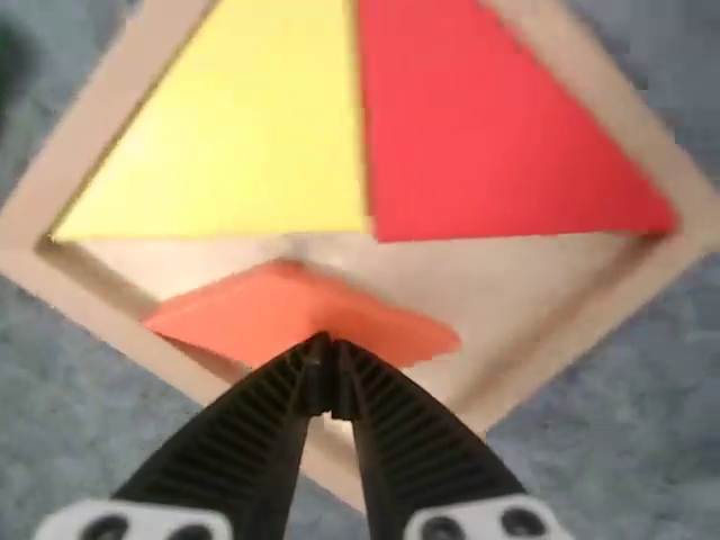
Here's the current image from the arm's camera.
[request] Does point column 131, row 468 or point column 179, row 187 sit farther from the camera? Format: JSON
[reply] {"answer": "point column 131, row 468"}
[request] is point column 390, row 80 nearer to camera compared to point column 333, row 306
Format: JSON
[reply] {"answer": true}
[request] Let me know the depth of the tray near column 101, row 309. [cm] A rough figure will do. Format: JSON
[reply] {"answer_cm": 12}
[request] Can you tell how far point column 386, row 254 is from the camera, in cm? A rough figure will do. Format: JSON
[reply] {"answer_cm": 12}
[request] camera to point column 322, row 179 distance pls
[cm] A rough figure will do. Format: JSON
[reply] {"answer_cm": 11}
